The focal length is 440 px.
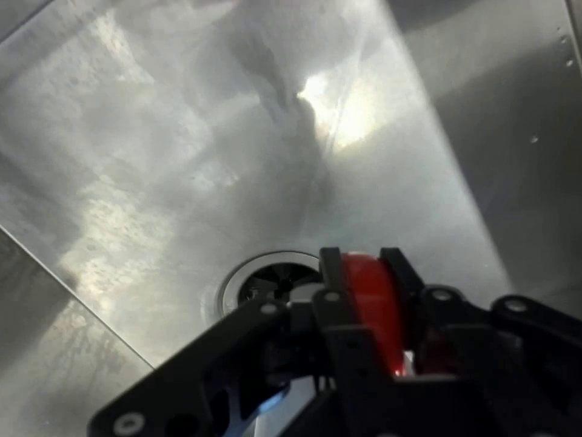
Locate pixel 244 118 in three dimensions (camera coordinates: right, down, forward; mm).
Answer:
(-33, -70, 311)

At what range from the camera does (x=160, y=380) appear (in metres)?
0.091

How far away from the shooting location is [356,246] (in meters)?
0.371

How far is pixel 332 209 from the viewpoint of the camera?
35.3 centimetres

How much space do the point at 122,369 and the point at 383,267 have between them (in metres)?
0.305

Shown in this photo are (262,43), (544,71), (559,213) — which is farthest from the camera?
(559,213)

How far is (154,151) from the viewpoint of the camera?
319mm

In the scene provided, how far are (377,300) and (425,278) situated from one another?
26.9 centimetres

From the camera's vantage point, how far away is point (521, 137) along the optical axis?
0.331 metres

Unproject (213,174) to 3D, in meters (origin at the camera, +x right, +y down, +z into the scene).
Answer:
(-0.058, -0.033, 0.331)

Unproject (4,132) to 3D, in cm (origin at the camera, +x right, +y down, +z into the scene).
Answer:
(-19.7, -6.0, 30.3)

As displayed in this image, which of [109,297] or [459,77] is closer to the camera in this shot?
[459,77]

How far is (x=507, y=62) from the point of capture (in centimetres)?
30.4

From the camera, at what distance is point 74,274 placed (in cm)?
36.1

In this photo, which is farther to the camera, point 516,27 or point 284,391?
point 516,27

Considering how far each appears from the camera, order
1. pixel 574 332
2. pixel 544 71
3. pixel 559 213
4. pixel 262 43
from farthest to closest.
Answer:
pixel 559 213 → pixel 544 71 → pixel 262 43 → pixel 574 332

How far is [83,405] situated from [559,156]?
1.308 ft

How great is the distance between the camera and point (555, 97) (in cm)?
31.8

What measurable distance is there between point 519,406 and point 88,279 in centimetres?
35.4

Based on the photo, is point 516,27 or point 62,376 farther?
point 62,376

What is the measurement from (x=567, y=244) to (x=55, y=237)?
0.417m

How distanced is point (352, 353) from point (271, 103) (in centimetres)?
24.1

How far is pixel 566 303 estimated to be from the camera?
1.338 feet
